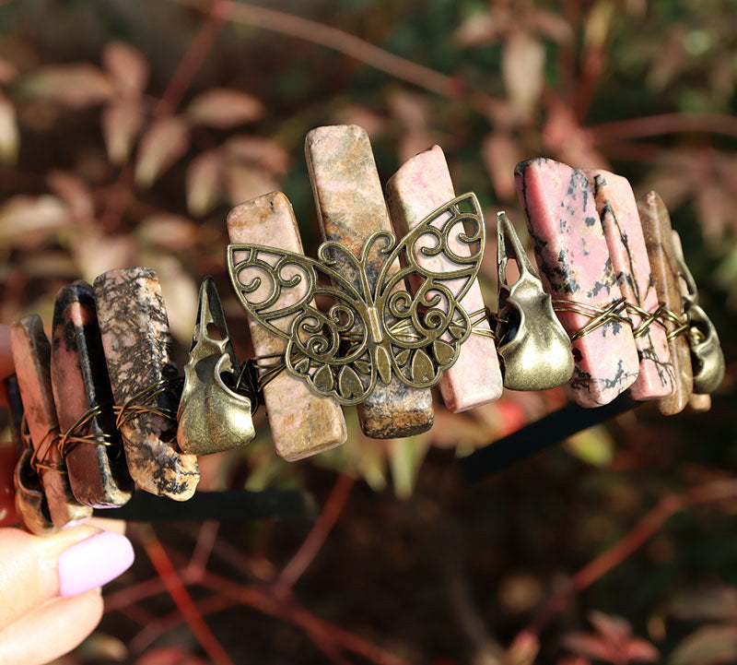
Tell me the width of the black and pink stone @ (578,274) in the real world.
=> 1.3 cm
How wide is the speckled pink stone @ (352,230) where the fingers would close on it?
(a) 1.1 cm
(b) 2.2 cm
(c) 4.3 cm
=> a
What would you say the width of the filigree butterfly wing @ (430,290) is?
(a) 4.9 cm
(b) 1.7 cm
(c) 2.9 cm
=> b
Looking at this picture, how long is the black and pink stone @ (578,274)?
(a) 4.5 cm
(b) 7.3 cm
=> a
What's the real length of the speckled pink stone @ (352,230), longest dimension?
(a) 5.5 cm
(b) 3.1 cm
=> a
